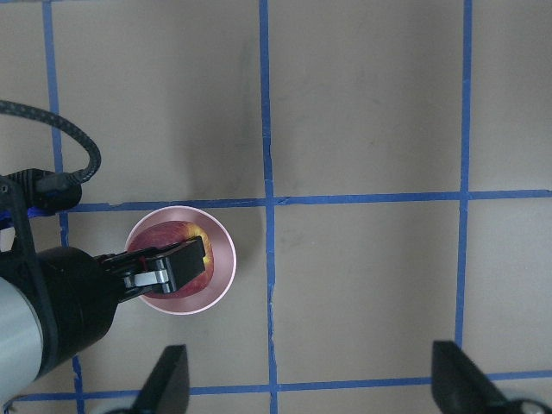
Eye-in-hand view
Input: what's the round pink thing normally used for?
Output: it's normally used for holding or serving food.
Input: Guess how far the surface at (472, 211) is from the lens.
Output: about 0.487 meters
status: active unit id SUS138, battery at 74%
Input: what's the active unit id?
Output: the active unit id is SUS138.
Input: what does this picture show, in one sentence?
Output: a robot arm is reaching over a pink bowl with a reddish fruit in it, on a grey surface gridded with blue tape.
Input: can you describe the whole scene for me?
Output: a light grey surface is marked into a grid with blue tape, and a pink bowl holding a red and yellow fruit sits towards the left. a black and white robot arm with a cable reaches in from the left, with its gripper over the bowl. dark gripper fingers also poke in along the bottom edge.
Input: How far away from the viewer does the bowl at (222, 259) sit?
Output: about 0.451 meters
Input: I'd like the distance from the camera to the surface at (534, 41).
Output: about 0.463 meters
